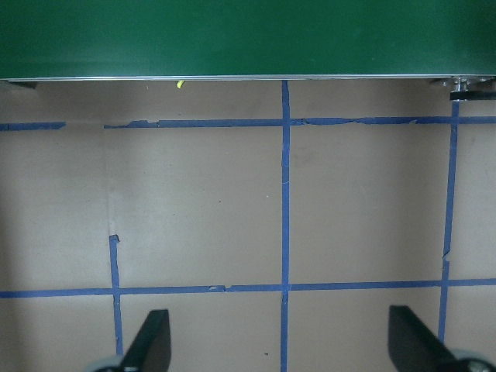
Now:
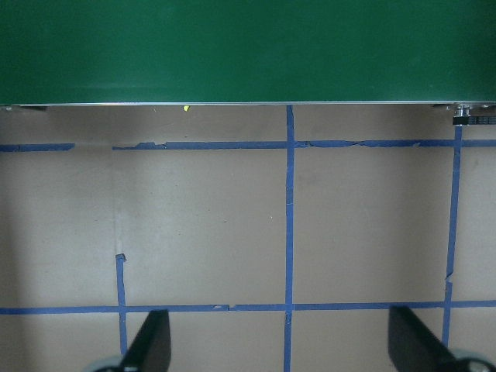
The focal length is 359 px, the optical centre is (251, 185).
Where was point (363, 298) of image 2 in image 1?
[360, 278]
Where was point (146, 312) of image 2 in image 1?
[140, 294]
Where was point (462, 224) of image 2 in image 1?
[459, 202]
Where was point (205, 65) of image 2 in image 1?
[198, 37]
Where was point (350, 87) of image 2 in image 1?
[346, 60]
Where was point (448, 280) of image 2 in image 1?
[445, 258]
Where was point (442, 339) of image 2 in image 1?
[439, 321]
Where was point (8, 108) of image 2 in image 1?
out of view
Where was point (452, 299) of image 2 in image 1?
[450, 278]
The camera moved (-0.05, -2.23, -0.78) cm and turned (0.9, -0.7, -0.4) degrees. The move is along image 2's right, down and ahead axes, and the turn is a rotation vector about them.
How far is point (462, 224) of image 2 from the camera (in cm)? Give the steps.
Match in image 1: (459, 202)
Lens distortion: small
Without the rotation = (459, 202) rotated by (-0.9, 0.7, 0.4) degrees = (465, 209)
Disparity in y = 209 − 224 = -15 px
Pixels from centre = 209 − 185 = 24 px
Depth = (focal length × move down − pixels from centre × move ahead) / disparity = (359 × (-2.23) − 24 × (-0.78)) / (-15) = (-800.57 − (-18.72)) / (-15) = -781.85 / (-15) = 52.1 cm
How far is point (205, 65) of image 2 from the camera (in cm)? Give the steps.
Match in image 1: (198, 37)
Lens distortion: small
Without the rotation = (198, 37) rotated by (-0.9, 0.7, 0.4) degrees = (204, 43)
Disparity in y = 43 − 65 = -22 px
Pixels from centre = 43 − 185 = -142 px
Depth = (focal length × move down − pixels from centre × move ahead) / disparity = (359 × (-2.23) − (-142) × (-0.78)) / (-22) = (-800.57 − 110.76) / (-22) = -911.33 / (-22) = 41.4 cm
